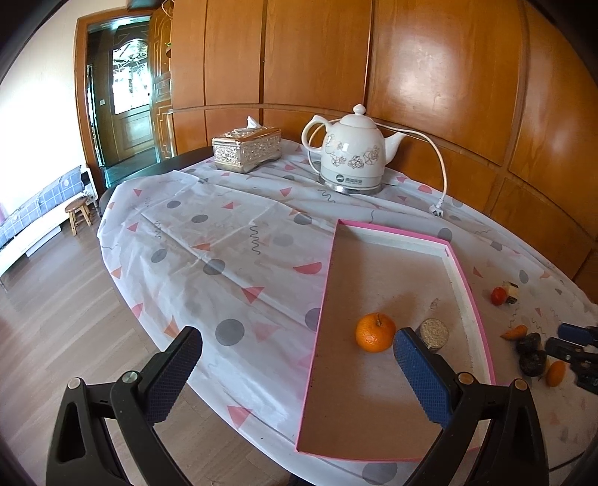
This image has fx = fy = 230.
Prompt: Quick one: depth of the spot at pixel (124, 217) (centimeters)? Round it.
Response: 39 cm

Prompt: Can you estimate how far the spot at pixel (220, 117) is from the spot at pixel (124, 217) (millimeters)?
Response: 672 mm

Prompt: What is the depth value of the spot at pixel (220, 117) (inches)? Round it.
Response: 32 in

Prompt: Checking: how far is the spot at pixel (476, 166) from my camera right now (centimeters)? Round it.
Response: 39 cm

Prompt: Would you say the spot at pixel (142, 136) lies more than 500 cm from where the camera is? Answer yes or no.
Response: No

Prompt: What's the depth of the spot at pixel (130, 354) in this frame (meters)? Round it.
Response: 0.67 m

